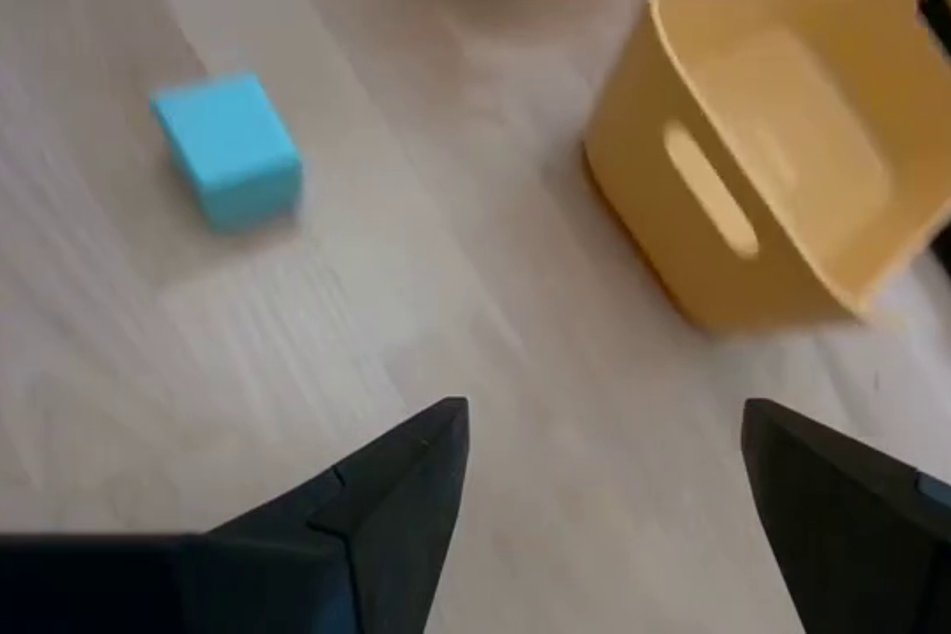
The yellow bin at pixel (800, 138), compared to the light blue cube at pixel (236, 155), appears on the right side in the image.
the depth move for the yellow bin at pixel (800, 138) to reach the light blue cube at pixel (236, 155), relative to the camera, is closer
